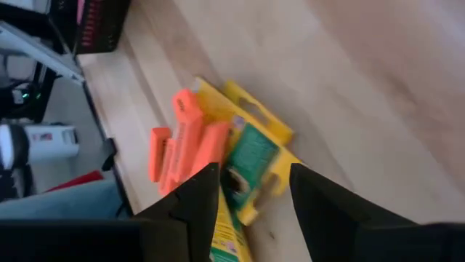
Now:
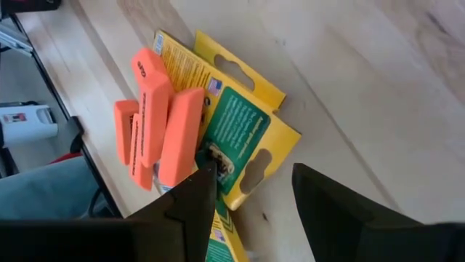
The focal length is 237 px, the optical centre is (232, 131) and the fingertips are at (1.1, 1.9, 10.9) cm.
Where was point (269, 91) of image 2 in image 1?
[280, 128]
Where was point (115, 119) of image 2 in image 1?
[150, 142]
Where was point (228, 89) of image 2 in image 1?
[248, 125]
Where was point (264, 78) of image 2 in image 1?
[277, 118]
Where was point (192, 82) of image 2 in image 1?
[220, 117]
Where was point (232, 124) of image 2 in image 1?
[249, 152]
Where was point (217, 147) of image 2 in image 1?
[236, 170]
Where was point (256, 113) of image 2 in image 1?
[269, 144]
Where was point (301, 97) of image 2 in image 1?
[306, 134]
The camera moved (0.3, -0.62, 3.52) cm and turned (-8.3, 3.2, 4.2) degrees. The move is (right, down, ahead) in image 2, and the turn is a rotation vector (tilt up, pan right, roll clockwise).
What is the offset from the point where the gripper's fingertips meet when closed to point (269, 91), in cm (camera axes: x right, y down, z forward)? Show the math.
Same point in image 1: (280, 128)
Lens distortion: small
With the camera's turn undone = (280, 128) rotated by (8.3, -3.2, -4.2) degrees = (265, 91)
Parallax in x = 265 - 269 = -4 px, too small to triangulate
Estimated depth ~ 12.7 cm
Right of the camera = (x - centre x) * depth / focal length = (269 - 232) * 12.7 / 237 = 2.0 cm
Down from the camera = (y - centre y) * depth / focal length = (91 - 131) * 12.7 / 237 = -2.1 cm
Offset = (right, down, depth) - fingertips = (2.0, -2.1, 12.7) - (1.1, 1.9, 10.9) = (0.9, -4.0, 1.8) cm
Between the fingers? no
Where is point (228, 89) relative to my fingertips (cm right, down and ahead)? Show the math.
Same point in image 1: (248, 125)
Lens distortion: small
With the camera's turn undone = (248, 125) rotated by (8.3, -3.2, -4.2) degrees = (233, 90)
Parallax in x = 233 - 228 = 5 px, too small to triangulate
Estimated depth ~ 13.1 cm
Right of the camera = (x - centre x) * depth / focal length = (228 - 232) * 13.1 / 237 = -0.2 cm
Down from the camera = (y - centre y) * depth / focal length = (89 - 131) * 13.1 / 237 = -2.3 cm
Offset = (right, down, depth) - fingertips = (-0.2, -2.3, 13.1) - (1.1, 1.9, 10.9) = (-1.3, -4.2, 2.2) cm
Between the fingers? no
